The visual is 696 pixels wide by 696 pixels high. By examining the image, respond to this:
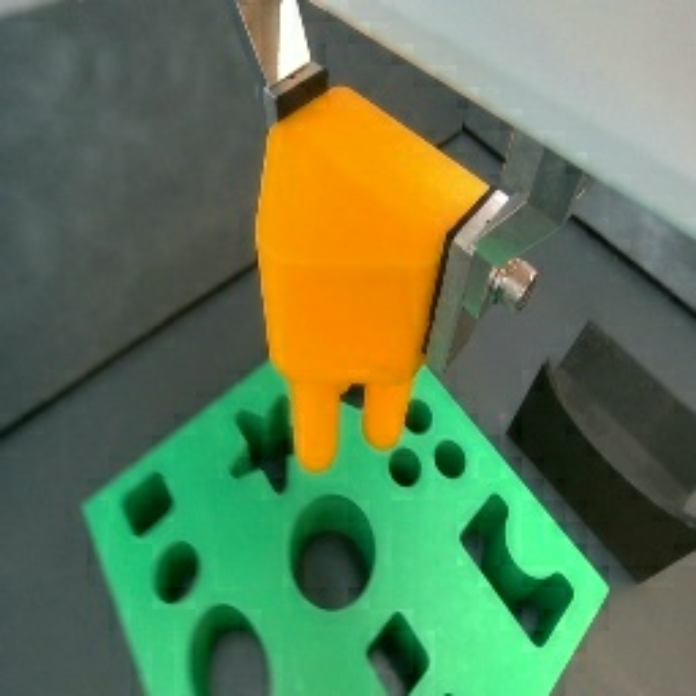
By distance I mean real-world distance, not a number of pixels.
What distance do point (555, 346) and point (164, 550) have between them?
349 mm

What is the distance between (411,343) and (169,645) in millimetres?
190

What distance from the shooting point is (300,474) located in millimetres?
272

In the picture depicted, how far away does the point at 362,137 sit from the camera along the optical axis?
13.0 cm

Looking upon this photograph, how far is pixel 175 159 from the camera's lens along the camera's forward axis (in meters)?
0.37

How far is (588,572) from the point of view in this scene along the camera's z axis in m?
0.25

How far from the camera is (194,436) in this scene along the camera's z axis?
28.1 cm

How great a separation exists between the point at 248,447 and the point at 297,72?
222 millimetres

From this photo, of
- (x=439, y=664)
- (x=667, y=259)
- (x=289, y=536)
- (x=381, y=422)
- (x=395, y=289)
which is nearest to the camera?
(x=395, y=289)

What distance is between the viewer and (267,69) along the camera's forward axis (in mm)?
129

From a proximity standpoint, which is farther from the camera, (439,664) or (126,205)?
(126,205)

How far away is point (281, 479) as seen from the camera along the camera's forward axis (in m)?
0.32

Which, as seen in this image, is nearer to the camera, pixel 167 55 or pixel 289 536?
pixel 289 536

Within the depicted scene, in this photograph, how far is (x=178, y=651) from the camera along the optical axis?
22.3cm

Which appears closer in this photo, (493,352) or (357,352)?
(357,352)

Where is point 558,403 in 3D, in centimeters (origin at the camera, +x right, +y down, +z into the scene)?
(15.2, 2.7, 29.4)

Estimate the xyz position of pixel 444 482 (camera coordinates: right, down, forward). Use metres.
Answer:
(0.067, 0.063, 0.273)

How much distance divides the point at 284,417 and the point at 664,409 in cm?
29.6

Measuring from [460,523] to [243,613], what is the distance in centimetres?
13.4

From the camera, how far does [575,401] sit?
14.09 inches

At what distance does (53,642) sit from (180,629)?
10.5 centimetres

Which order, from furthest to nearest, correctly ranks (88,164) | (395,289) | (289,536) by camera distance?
(88,164) > (289,536) > (395,289)

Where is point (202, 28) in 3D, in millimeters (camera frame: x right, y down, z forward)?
(-123, -216, 377)
